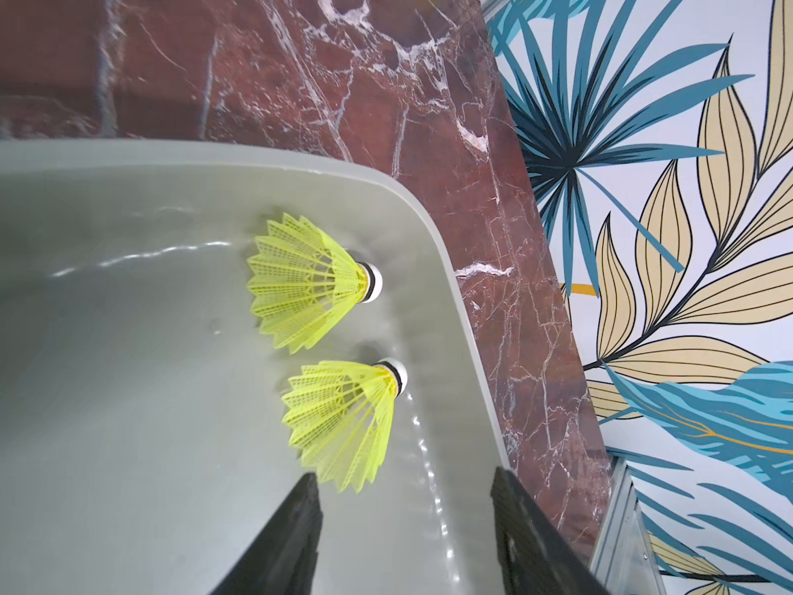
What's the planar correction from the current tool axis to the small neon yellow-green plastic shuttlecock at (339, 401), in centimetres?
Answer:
left 4.2, then down 6.3
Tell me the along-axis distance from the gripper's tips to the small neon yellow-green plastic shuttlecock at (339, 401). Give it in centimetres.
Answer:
9.8
